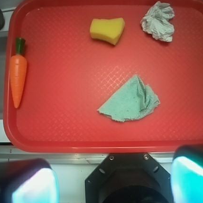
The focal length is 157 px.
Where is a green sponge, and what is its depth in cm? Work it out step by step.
Position in the image: (107, 30)
Edges: (91, 23), (121, 32)
Size in pixels = √((121 − 91)² + (32 − 23)²) = 31 px
Physical size ≈ 5.6 cm
Depth = focal length × physical size ÷ size in pixels = 157 × 5.6 ÷ 31 = 28.4 cm
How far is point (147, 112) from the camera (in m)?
0.27
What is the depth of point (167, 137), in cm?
28.6
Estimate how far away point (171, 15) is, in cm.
28.9
